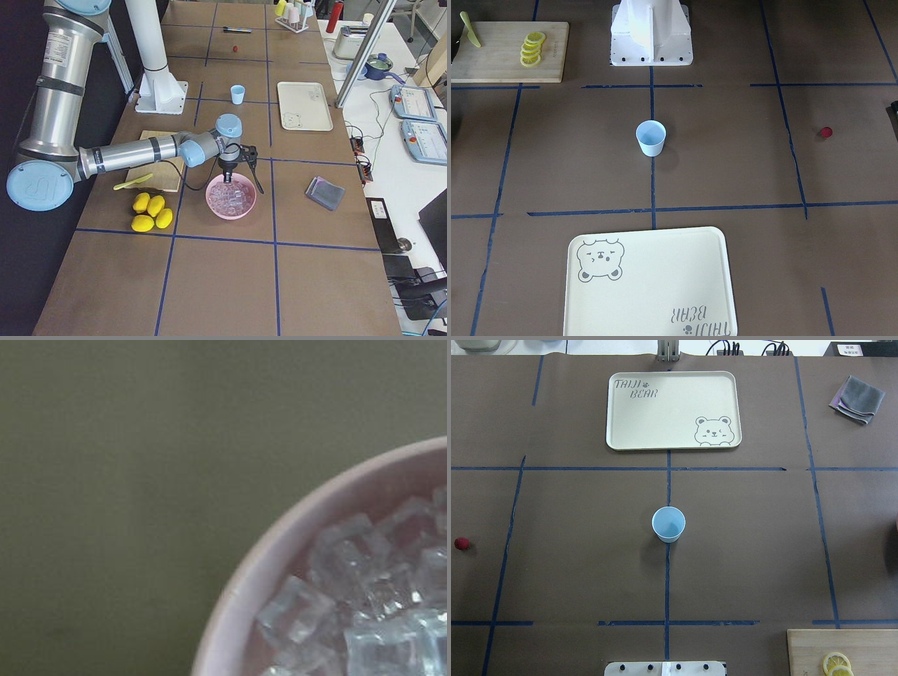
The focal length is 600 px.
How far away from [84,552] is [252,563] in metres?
0.14

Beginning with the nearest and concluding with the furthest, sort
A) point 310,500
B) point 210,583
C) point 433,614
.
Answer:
1. point 310,500
2. point 433,614
3. point 210,583

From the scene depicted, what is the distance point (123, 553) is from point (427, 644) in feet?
0.51

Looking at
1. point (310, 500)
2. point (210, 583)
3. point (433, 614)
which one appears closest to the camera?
point (310, 500)

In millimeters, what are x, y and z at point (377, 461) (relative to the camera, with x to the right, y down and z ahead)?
(48, -15, 184)

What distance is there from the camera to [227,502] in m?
0.29

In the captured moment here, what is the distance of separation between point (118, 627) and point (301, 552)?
0.11 metres

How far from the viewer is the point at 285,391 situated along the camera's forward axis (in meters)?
0.29

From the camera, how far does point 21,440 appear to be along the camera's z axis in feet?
1.00

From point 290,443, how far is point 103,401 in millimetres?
93

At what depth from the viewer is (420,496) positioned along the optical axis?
0.23 m

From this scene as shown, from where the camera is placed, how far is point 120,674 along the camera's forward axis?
29.6 cm

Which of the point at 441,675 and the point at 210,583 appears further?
the point at 210,583

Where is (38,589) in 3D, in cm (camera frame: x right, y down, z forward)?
(-9.0, 4.0, 30.3)

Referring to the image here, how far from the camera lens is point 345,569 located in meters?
0.23

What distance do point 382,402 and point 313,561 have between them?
94 mm

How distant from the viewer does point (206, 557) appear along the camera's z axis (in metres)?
0.29

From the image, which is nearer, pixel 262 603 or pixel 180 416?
pixel 262 603

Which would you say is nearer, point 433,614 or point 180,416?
point 433,614

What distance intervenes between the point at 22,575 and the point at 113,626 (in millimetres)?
51

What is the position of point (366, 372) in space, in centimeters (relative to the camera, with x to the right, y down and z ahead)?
(6.8, -6.4, 28.3)

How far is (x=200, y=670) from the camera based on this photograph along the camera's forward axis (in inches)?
7.46

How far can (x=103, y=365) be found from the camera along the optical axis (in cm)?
30.1
